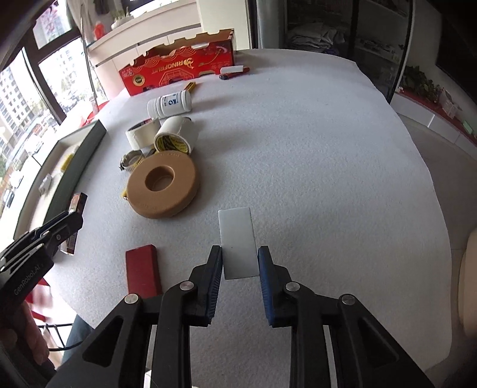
**Towing the white bottle @ <173, 104> and the white block @ <237, 237> away from the lens together, is the white bottle @ <173, 104> the trailing one?**
no

**If a photographer sorted just the white block @ <237, 237> and the white bottle @ <173, 104> into near and far layers, would the white bottle @ <173, 104> go in the background or the foreground?**
the background

**If the screen darkens row by row starting at the bottom, which of the white bottle @ <173, 104> or the white block @ <237, 237> goes dark first?**
the white block

